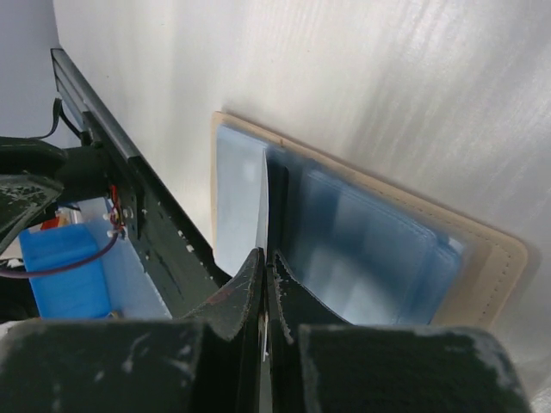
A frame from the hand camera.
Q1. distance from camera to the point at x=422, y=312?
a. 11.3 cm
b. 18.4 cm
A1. a

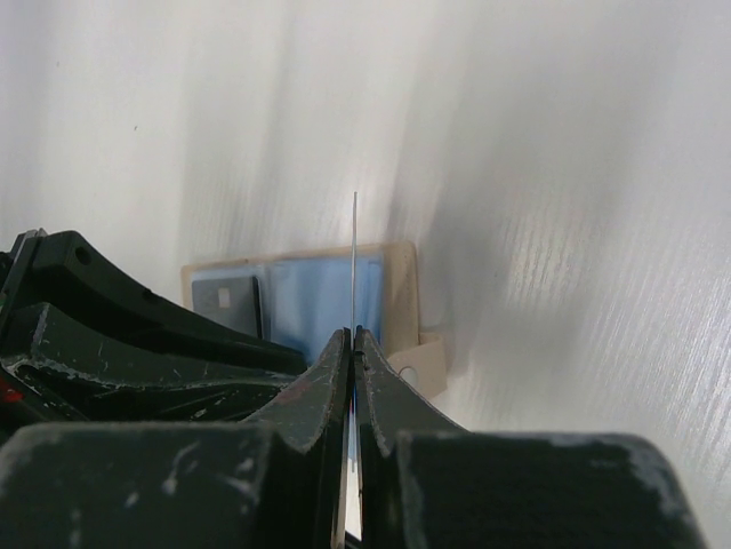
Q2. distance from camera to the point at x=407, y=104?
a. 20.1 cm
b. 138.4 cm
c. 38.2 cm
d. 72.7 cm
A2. a

